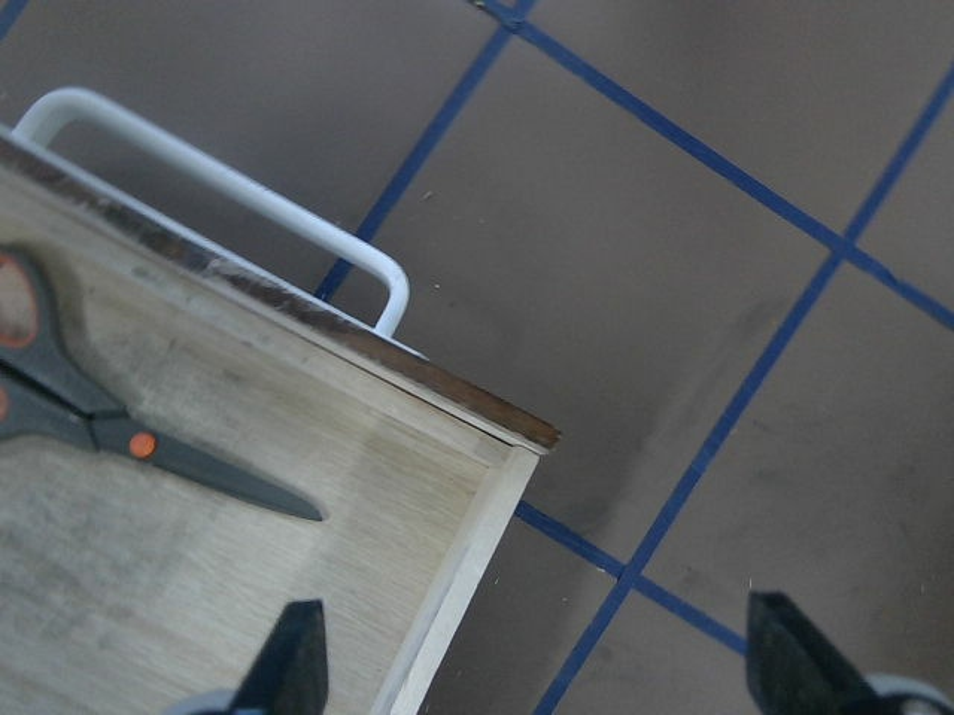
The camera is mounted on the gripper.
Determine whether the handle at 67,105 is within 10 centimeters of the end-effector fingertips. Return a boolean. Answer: false
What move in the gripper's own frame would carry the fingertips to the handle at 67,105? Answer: left: 17.3 centimeters / up: 14.5 centimeters / forward: 12.1 centimeters
